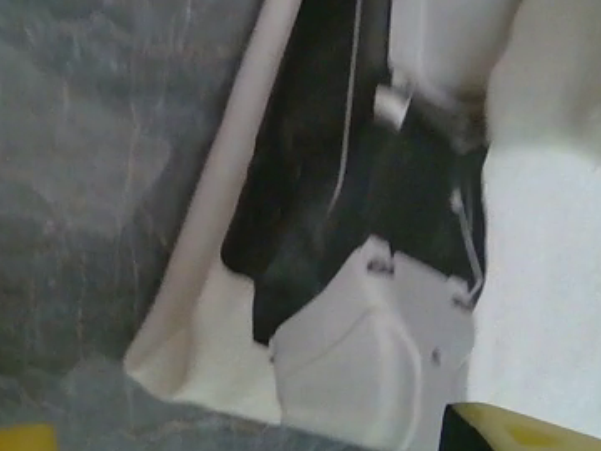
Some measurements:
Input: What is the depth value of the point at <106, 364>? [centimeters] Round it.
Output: 12 cm
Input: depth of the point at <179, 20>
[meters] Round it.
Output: 0.11 m
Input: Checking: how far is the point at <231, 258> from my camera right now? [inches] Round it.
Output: 4 in
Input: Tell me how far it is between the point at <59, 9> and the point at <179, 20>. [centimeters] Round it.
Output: 2 cm
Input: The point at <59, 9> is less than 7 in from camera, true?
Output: yes
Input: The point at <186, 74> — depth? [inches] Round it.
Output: 5 in
